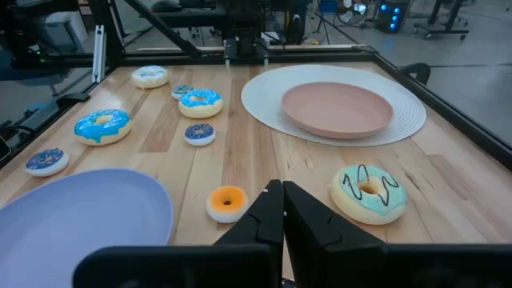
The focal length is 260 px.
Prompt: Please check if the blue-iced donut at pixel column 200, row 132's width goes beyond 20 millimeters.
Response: Yep

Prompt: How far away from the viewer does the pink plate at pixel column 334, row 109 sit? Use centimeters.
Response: 48.8

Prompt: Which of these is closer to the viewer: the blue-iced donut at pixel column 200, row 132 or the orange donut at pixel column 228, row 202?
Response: orange donut

